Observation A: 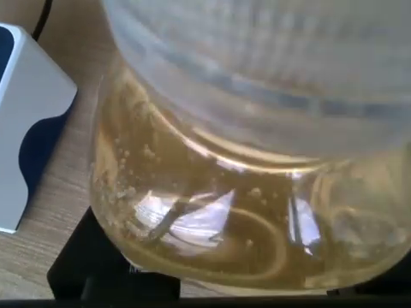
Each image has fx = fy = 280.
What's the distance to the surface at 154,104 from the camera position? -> 17.7 cm
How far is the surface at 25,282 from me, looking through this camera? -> 16.7 cm
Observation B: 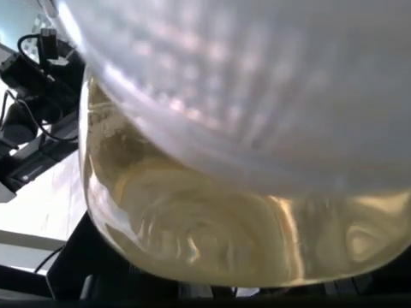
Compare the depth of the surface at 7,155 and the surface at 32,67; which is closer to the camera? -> the surface at 32,67
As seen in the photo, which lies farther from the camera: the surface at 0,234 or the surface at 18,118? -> the surface at 0,234
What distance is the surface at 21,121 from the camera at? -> 54.1 cm
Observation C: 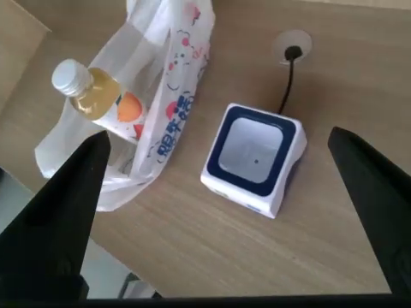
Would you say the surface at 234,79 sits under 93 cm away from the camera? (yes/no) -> yes
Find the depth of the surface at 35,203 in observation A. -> 18.2 cm
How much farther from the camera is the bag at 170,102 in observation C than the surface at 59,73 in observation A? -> 21.4 cm
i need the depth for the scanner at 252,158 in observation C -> 33.5 cm
